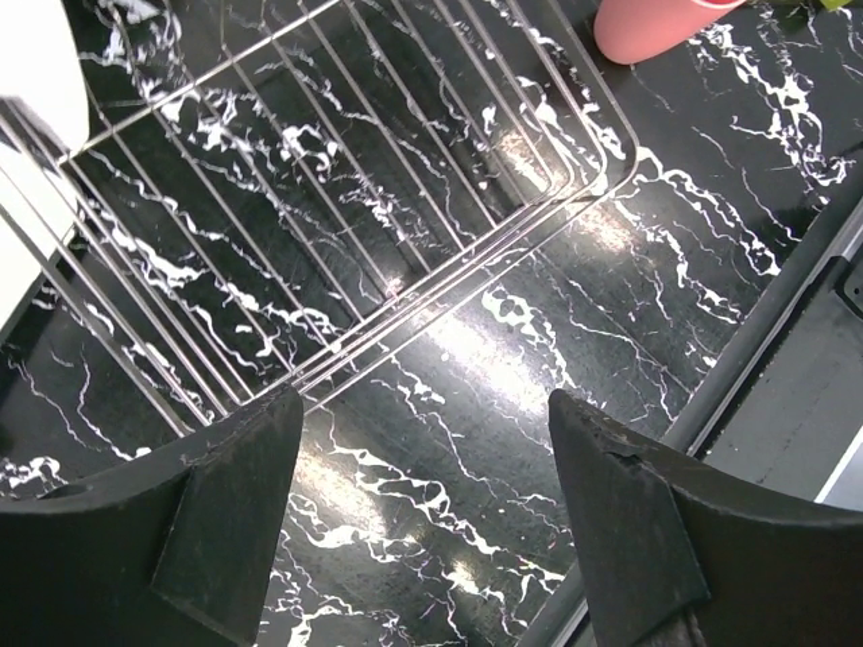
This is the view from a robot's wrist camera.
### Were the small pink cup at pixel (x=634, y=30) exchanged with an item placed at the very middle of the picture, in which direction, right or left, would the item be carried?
right

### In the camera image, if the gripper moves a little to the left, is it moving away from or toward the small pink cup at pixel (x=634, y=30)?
away from

